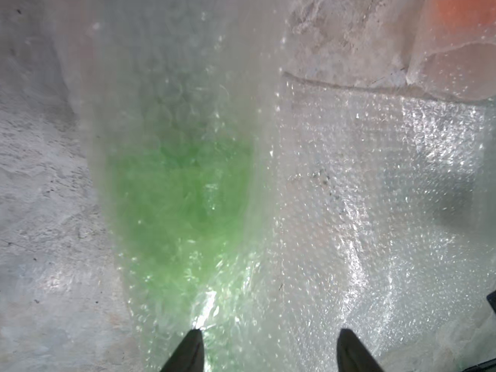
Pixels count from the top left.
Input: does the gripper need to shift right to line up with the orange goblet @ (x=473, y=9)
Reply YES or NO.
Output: YES
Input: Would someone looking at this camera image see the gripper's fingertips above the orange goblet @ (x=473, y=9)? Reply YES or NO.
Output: NO
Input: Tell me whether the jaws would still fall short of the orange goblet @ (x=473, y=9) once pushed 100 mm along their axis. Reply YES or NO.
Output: YES
